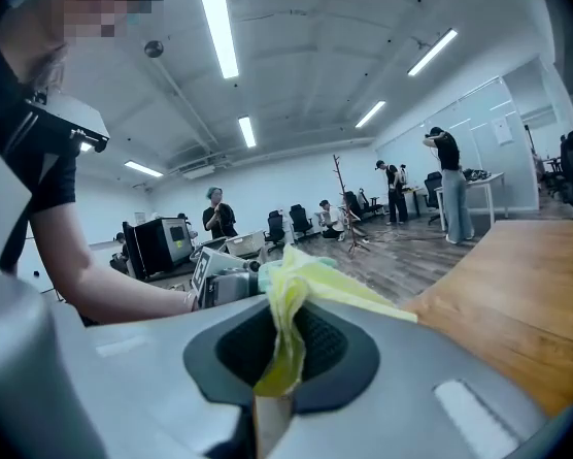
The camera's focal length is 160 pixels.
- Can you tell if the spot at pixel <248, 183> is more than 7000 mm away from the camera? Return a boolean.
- False
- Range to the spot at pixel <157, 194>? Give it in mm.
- ~4491 mm.
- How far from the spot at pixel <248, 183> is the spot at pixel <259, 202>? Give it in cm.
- ~72.0 cm.
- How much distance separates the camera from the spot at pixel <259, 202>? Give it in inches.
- ~188.7 in.
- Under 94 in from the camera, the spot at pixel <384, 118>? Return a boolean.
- False
